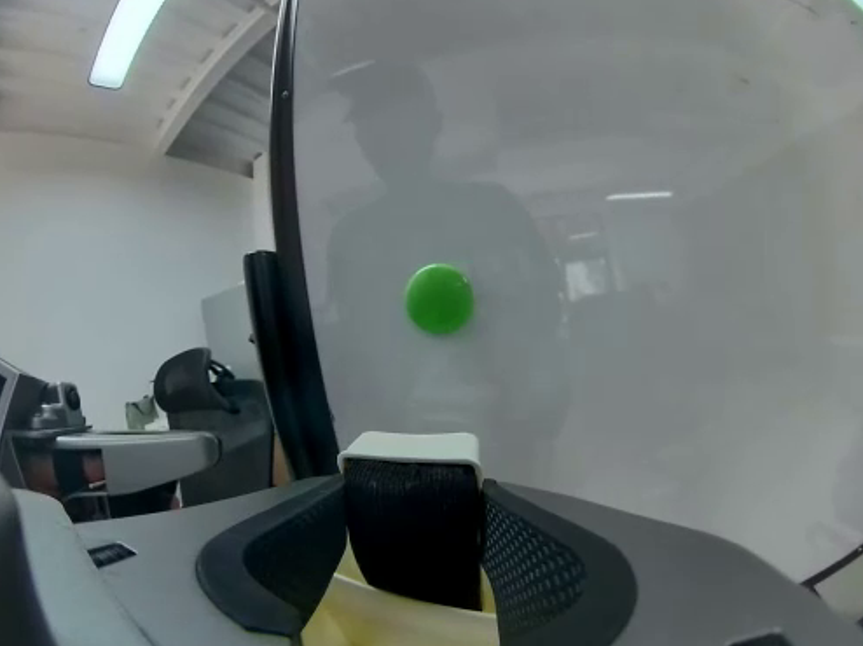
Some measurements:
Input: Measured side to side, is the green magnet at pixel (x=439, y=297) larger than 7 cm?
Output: No.
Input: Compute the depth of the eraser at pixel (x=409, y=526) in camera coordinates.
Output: 8.1 cm.
